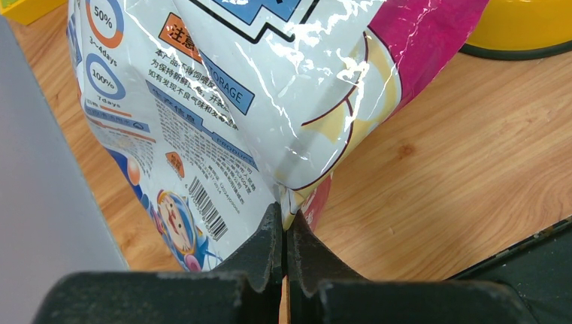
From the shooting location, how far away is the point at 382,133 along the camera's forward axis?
1.009 ft

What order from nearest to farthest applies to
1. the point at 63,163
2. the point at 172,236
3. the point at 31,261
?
1. the point at 172,236
2. the point at 31,261
3. the point at 63,163

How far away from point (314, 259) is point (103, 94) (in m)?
0.144

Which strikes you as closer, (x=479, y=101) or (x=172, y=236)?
(x=172, y=236)

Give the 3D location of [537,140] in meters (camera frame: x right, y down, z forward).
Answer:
(0.210, -0.018, 0.267)

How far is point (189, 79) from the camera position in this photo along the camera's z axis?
13.5cm

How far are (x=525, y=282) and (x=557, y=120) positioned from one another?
0.448 feet

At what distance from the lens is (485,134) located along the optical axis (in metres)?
0.279

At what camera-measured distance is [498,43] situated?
10.64 inches

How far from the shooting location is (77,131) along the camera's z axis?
1.413 ft

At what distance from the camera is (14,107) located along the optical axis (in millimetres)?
448

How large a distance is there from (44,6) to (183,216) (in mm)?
434

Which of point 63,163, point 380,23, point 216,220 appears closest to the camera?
point 380,23

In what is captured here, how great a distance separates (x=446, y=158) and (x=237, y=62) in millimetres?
243

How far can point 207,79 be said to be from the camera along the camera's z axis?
0.131 metres

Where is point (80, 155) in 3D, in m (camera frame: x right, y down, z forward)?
(-0.271, -0.009, 0.427)

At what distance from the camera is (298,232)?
10.6cm

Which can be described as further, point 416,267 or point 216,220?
point 416,267

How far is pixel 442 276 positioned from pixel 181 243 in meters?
0.229

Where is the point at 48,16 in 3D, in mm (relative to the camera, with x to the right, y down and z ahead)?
(-328, -200, 453)

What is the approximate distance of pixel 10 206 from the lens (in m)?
0.371

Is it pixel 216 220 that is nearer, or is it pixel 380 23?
pixel 380 23

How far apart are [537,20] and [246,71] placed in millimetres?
258
